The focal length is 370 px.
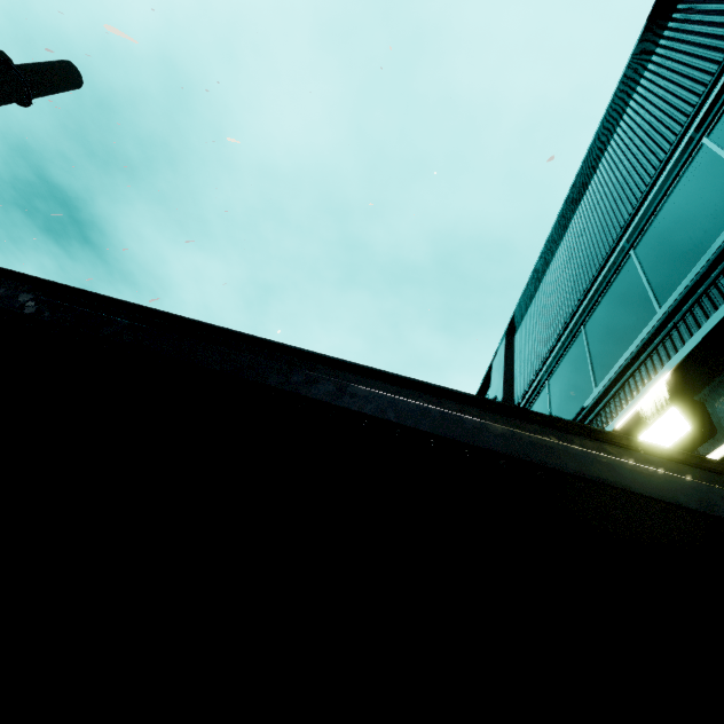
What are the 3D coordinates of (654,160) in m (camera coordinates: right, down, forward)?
(3.31, -2.25, 4.12)

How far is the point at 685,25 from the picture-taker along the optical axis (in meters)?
4.25

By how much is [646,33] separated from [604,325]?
156 inches

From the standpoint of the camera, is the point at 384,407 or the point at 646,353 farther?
the point at 646,353

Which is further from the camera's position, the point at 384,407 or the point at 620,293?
the point at 620,293

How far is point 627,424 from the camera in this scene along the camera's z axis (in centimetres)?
294

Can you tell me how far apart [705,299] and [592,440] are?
97.7 inches

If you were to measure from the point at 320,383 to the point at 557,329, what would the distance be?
222 inches

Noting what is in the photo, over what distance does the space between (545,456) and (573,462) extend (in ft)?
0.26

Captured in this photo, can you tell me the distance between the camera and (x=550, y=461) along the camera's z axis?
1.10 m

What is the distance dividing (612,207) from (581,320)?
154 centimetres

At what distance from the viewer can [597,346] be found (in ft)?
15.0

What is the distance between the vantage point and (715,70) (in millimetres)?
3419

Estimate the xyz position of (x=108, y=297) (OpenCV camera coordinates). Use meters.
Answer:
(-1.03, -0.26, 1.50)

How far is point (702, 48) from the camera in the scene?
147 inches

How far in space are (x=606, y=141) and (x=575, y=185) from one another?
0.69m

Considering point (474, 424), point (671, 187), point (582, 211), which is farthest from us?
point (582, 211)

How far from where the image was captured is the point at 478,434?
3.77 feet

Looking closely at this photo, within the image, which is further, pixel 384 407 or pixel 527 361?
pixel 527 361

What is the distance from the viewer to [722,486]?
113 centimetres

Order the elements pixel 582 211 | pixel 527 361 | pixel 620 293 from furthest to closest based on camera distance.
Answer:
pixel 527 361
pixel 582 211
pixel 620 293

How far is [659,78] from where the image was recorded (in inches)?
180

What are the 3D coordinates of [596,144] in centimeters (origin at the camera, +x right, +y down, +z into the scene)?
(372, -340, 577)
